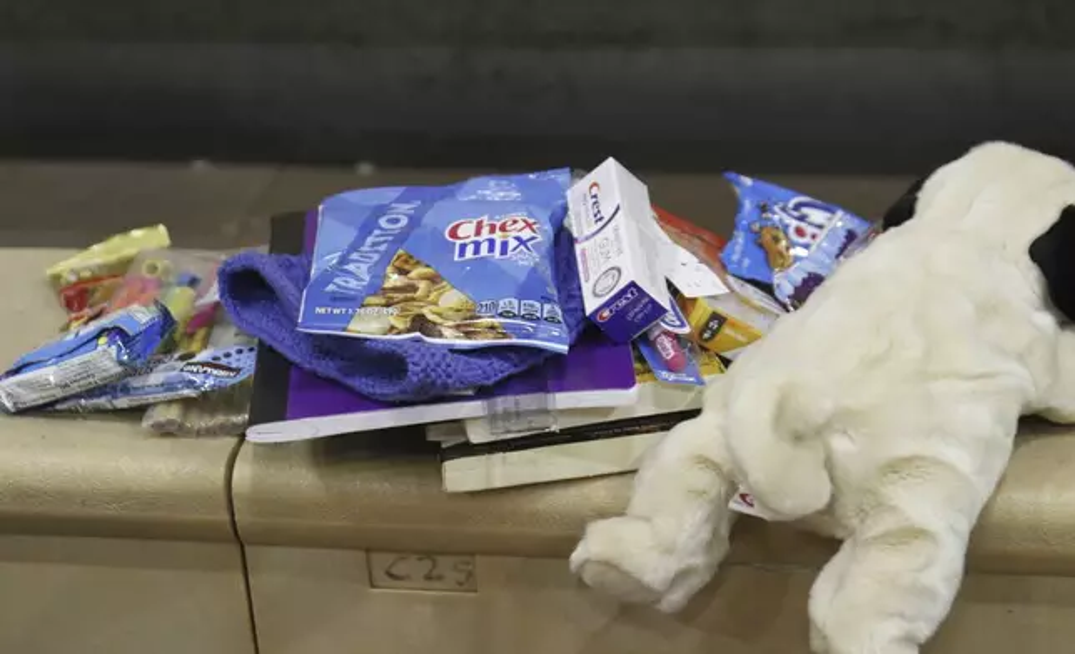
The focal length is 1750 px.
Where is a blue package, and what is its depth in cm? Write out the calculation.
Position in the image: (443, 262)
Edge pixels: (312, 276), (550, 252)
Span in the image = √((550 − 312)² + (276 − 252)²) = 239 px
Actual span ≈ 14.3 cm
Depth = focal length × actual span / span in the image = 1750 × 14.3 / 239 = 104.7 cm
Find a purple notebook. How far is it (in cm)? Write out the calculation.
Position in the image: (361, 414)
Edge pixels: (257, 381), (635, 384)
Span in the image = √((635 − 257)² + (384 − 381)²) = 378 px
Actual span ≈ 21.6 cm
Depth = focal length × actual span / span in the image = 1750 × 21.6 / 378 = 100.0 cm
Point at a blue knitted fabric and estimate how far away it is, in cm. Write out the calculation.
Position in the image: (376, 359)
Edge pixels: (229, 312), (573, 339)
Span in the image = √((573 − 229)² + (339 − 312)²) = 345 px
Actual span ≈ 20.0 cm
Depth = focal length × actual span / span in the image = 1750 × 20.0 / 345 = 101.4 cm
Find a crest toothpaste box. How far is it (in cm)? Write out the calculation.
Position in the image: (616, 252)
Edge pixels: (601, 164), (631, 339)
Span in the image = √((631 − 601)² + (339 − 164)²) = 178 px
Actual span ≈ 10.6 cm
Depth = focal length × actual span / span in the image = 1750 × 10.6 / 178 = 104.2 cm
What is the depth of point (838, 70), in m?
1.363
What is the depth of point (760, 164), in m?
1.408
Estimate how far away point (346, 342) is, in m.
1.008
